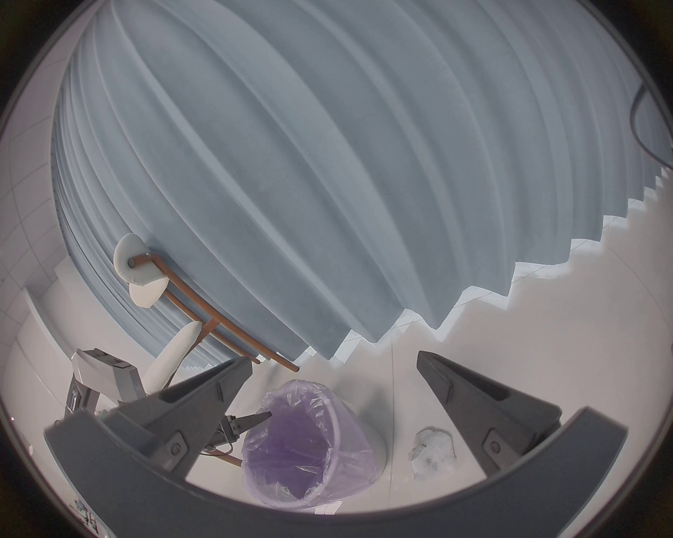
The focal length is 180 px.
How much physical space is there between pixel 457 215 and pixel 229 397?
47.5 cm

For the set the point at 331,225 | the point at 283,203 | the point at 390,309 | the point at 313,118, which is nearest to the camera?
the point at 313,118

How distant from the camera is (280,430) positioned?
29.5 centimetres

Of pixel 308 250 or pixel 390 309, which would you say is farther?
pixel 390 309

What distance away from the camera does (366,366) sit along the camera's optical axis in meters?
0.540

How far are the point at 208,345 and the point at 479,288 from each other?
1.206m

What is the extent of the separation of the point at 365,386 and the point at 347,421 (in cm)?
28.7

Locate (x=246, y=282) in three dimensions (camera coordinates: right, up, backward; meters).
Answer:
(-0.238, -0.035, -0.458)

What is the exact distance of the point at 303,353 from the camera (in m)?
0.733

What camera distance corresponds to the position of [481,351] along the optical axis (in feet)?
1.151

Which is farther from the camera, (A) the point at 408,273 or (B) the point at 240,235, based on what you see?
(B) the point at 240,235

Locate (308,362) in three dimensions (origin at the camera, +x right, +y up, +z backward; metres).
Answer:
(-0.113, -0.387, -0.706)

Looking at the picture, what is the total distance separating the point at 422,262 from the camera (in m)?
0.360

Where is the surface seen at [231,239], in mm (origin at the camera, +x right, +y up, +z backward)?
(-271, 79, -433)

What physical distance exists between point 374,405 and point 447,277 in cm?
39.5

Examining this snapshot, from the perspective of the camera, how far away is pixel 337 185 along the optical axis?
0.366 m

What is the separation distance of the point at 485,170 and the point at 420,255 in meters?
0.207

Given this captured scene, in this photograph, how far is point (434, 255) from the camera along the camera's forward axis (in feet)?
1.238

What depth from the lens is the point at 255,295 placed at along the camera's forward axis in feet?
1.546

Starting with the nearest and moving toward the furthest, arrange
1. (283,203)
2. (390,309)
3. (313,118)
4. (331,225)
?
1. (313,118)
2. (283,203)
3. (331,225)
4. (390,309)

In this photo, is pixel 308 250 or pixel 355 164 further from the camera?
pixel 308 250

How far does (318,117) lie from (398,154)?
16.0 centimetres

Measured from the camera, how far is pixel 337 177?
33.0cm
